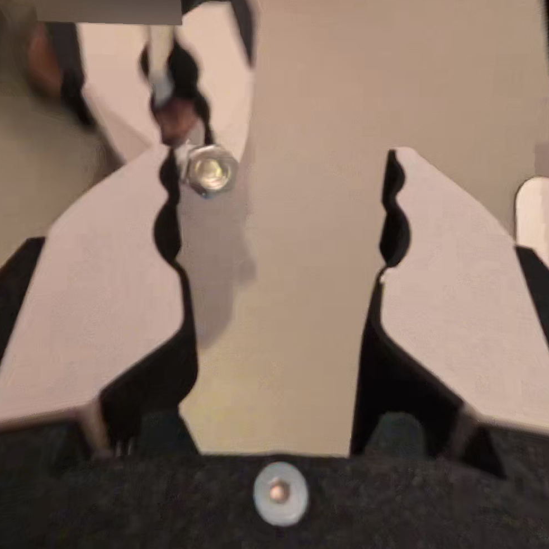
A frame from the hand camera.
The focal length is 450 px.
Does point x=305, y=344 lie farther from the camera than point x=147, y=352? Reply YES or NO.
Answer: YES
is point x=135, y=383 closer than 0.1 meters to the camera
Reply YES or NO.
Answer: YES
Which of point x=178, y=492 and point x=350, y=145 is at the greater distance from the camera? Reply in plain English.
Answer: It's point x=350, y=145.
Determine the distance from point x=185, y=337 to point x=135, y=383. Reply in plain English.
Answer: That's roughly 0.01 meters.
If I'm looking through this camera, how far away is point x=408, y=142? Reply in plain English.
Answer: Looks like 0.40 meters.
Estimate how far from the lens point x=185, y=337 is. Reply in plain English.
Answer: Its depth is about 0.08 meters.
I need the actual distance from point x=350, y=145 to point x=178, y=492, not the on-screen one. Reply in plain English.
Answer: They're about 0.37 meters apart.
